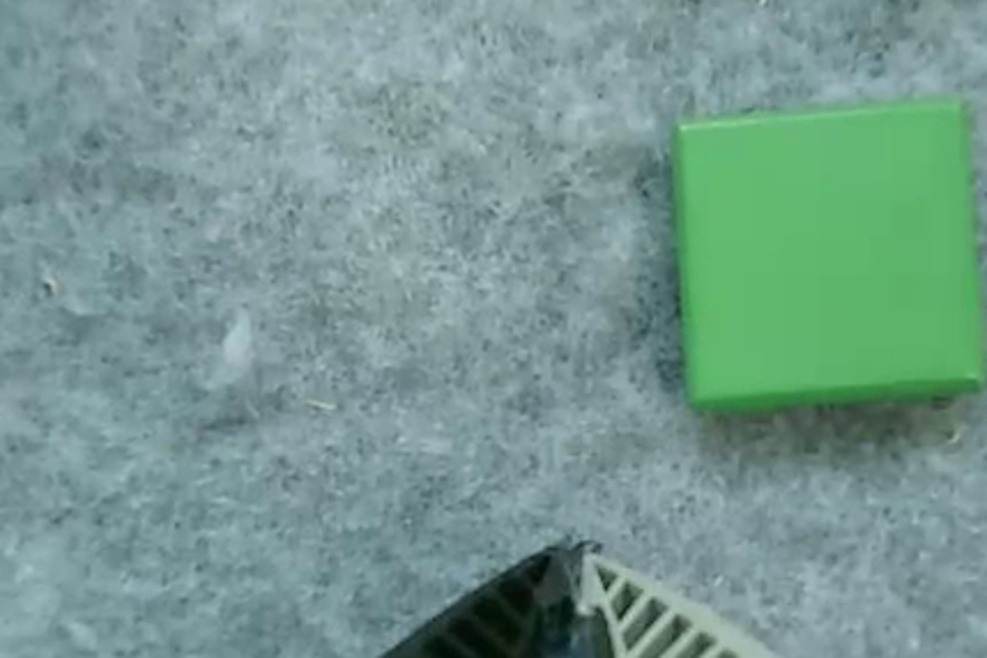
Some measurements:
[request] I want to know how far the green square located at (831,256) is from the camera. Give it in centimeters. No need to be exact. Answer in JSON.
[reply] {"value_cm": 12}
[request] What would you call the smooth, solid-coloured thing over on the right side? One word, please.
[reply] Block
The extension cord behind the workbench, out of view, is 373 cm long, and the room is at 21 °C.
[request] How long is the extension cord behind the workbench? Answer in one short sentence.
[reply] The extension cord is 373 cm long.
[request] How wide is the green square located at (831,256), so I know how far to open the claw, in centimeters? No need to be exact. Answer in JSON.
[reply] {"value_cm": 3}
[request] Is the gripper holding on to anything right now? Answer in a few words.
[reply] No, nothing.
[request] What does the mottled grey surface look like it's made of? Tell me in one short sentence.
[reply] It looks like a fuzzy, felt-like fabric or carpet.
